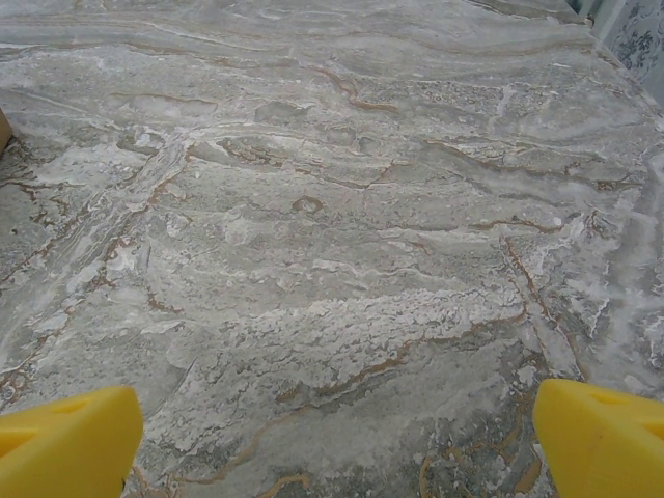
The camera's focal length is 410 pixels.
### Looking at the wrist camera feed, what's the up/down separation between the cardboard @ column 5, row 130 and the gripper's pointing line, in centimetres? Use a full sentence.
The gripper's vertical error to the cardboard, expressed in its own frame, is 3.8 cm up.

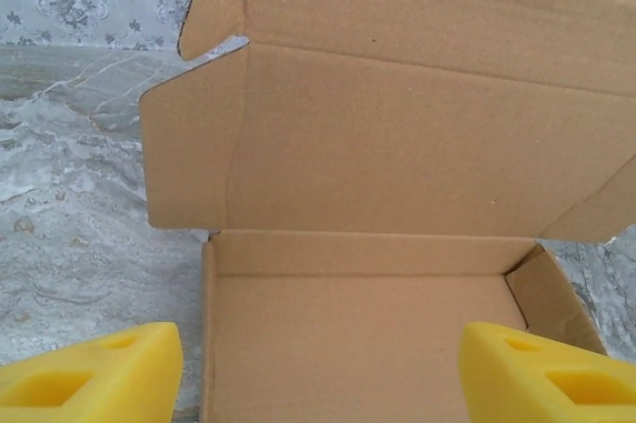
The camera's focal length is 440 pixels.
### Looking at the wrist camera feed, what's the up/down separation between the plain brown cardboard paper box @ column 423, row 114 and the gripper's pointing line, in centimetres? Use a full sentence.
The gripper's vertical error to the plain brown cardboard paper box, expressed in its own frame, is 0.4 cm up.

